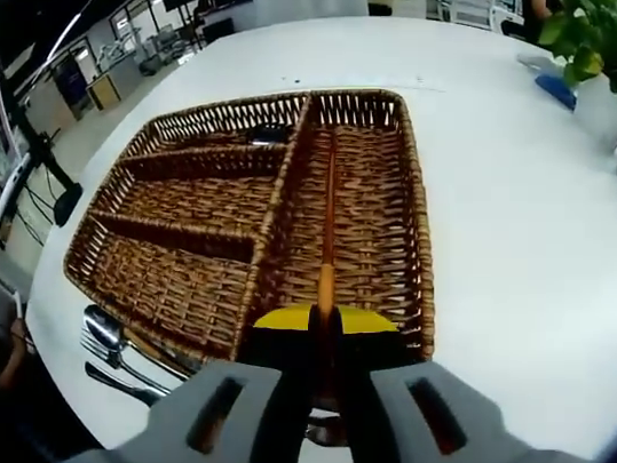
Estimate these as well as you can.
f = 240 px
What distance separates pixel x=417, y=141 from the basket near x=400, y=233 (cm)?
It's about 13.1cm.
Which is more close to camera, pixel x=442, y=135 or the basket near x=400, y=233?
The basket near x=400, y=233 sits closer.
Is pixel x=468, y=21 further back in the scene than pixel x=132, y=228? (Y/N)
Y
Which of these is closer to the viewer: pixel x=148, y=369 or pixel x=125, y=89?
Pixel x=148, y=369 is in front.
Need depth of pixel x=417, y=141 from the camera. [cm]
24.2cm, roughly.
Say the depth of pixel x=457, y=17. [cm]
About 122.9cm from the camera.
What distance is there between pixel x=442, y=135 and pixel x=457, y=17 (cm)?
Looks like 238.7cm.
